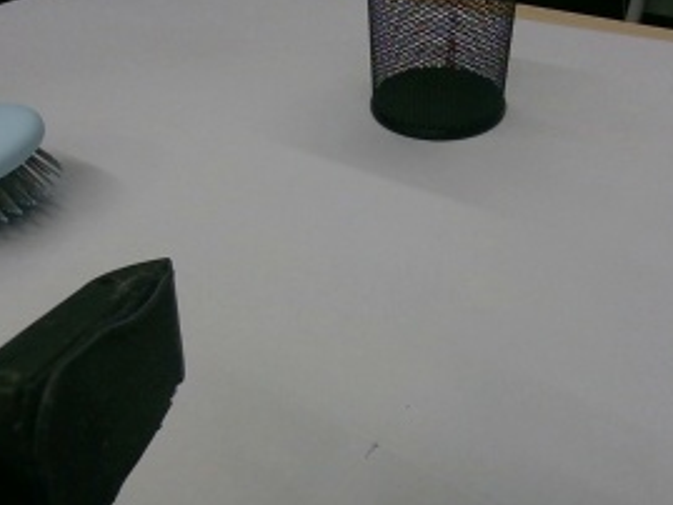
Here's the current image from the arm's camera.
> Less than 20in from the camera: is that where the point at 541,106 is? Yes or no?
yes
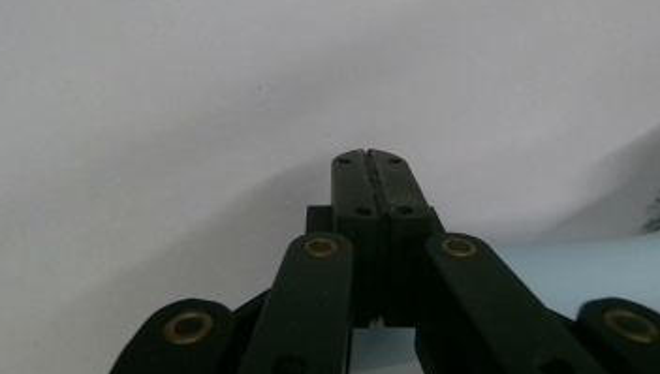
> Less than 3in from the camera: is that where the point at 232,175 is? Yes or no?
no
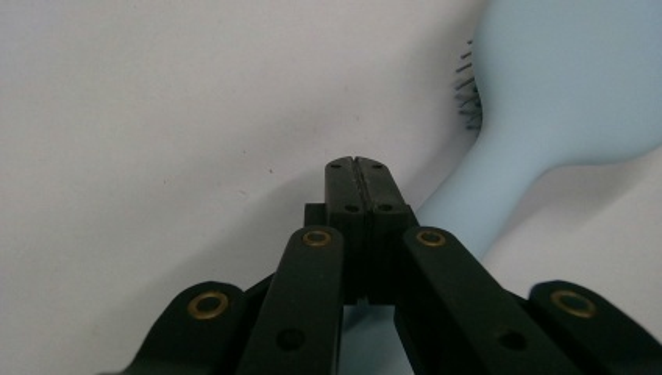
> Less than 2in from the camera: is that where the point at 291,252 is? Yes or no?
no
